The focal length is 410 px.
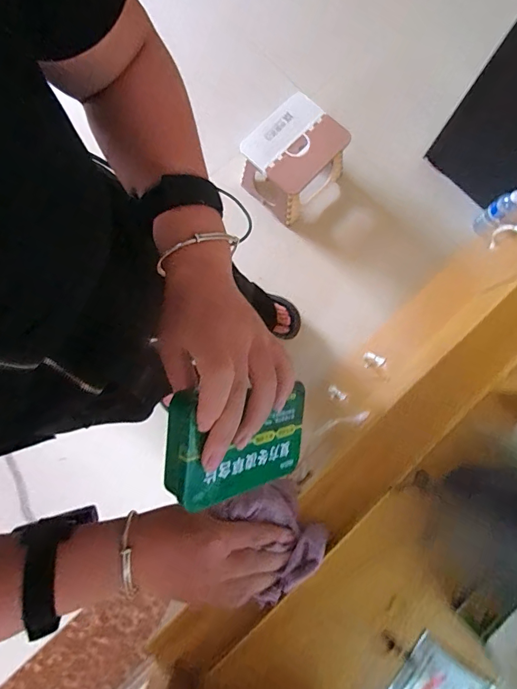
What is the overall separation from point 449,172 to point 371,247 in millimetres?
381

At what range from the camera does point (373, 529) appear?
401 mm

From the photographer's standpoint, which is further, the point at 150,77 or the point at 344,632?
the point at 344,632

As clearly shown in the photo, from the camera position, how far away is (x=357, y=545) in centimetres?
40.2

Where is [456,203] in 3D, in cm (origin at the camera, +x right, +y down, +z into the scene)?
(72.2, -51.7, 141.3)

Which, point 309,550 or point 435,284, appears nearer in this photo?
point 309,550

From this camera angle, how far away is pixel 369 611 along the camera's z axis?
1.288 feet

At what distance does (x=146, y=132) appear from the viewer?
299 millimetres

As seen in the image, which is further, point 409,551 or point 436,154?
point 436,154

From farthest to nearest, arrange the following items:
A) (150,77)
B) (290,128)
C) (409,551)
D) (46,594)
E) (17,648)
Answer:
1. (17,648)
2. (290,128)
3. (409,551)
4. (46,594)
5. (150,77)

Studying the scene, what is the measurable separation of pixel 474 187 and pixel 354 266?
484 mm

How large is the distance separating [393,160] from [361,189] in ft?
0.517

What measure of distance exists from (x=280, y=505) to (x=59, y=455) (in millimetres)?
1164

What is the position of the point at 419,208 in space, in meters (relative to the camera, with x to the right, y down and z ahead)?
(0.618, -0.525, 1.497)

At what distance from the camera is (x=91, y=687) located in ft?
4.353

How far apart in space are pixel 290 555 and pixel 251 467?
0.155 metres

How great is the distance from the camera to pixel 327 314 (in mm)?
1453

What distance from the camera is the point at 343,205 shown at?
160.4cm

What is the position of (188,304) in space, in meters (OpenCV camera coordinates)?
(-0.046, -0.028, 0.274)

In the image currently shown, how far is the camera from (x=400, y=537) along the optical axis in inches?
15.57

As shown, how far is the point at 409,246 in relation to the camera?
1528mm

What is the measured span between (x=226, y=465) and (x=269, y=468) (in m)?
0.044

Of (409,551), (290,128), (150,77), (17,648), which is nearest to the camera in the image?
(150,77)
